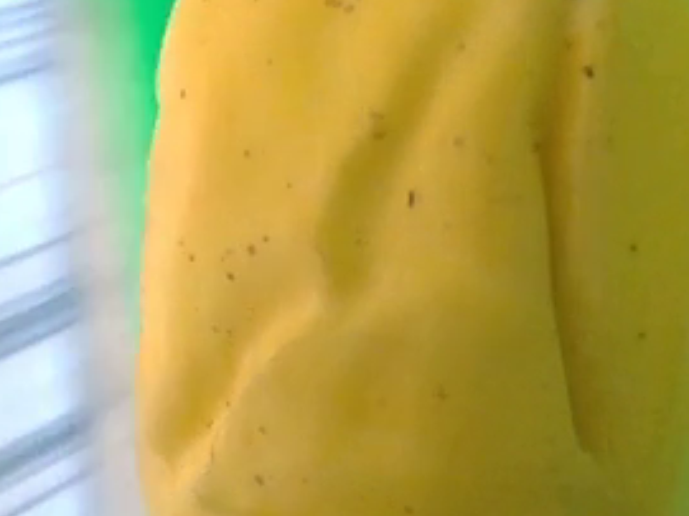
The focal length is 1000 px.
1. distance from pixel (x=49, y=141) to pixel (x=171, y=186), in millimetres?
roughly 361 mm
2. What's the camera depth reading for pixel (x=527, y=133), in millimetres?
roughly 65 mm
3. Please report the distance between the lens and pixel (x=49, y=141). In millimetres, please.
roughly 418 mm
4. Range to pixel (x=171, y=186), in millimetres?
roughly 75 mm
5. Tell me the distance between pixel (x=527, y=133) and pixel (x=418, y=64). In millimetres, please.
roughly 8 mm
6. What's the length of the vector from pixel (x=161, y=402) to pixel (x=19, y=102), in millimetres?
roughly 352 mm
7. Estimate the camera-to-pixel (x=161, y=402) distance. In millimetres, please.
roughly 78 mm
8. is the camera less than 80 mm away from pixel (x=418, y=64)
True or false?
true
